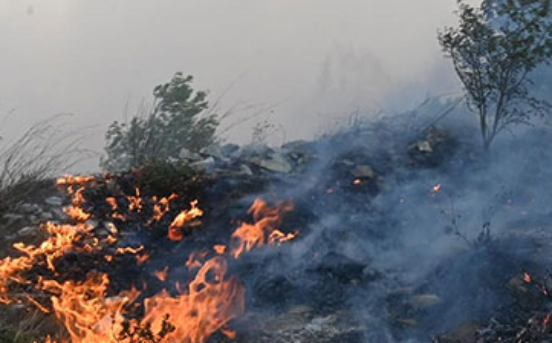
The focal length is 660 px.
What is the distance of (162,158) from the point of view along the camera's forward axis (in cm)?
942

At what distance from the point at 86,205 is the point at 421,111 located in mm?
6151

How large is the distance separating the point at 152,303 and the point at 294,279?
4.64 ft

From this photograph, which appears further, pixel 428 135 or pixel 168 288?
pixel 428 135

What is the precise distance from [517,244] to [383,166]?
2.94 metres

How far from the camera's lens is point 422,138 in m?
10.2

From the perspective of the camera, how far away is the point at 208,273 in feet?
21.2

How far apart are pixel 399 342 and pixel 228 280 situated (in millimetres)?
1873

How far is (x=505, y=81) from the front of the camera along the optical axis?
8842 millimetres

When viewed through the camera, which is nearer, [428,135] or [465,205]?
[465,205]

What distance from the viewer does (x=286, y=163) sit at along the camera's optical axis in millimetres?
9108

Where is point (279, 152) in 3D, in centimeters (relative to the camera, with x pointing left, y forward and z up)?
(-8, 948, 25)

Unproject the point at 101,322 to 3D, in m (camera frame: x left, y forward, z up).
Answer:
(1.17, 4.84, -1.05)

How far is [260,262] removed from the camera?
21.7 ft

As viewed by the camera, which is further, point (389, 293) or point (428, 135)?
point (428, 135)

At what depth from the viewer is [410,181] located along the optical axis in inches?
348

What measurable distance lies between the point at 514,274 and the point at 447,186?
312cm

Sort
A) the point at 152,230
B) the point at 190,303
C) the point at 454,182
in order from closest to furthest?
the point at 190,303
the point at 152,230
the point at 454,182

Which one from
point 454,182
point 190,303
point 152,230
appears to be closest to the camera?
point 190,303

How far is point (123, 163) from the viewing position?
12.4 meters

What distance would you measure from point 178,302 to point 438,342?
7.07 ft

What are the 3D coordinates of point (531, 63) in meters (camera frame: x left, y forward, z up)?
(-3.46, 8.64, 1.47)

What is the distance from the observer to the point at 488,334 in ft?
15.8
